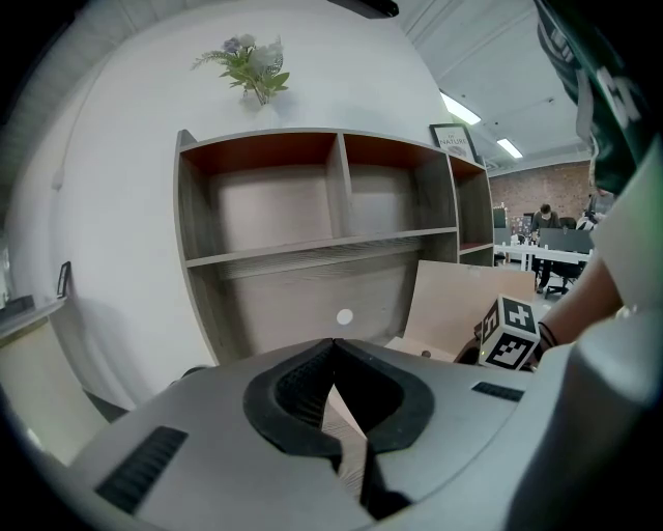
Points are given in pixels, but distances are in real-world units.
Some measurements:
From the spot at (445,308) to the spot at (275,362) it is 19 inches.
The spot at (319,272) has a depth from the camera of 16 inches.
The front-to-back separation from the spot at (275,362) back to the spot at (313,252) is 12 inches.
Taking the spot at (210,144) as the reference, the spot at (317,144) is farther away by 3 inches.
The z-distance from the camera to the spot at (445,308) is 15 inches.
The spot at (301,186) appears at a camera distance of 15 inches.
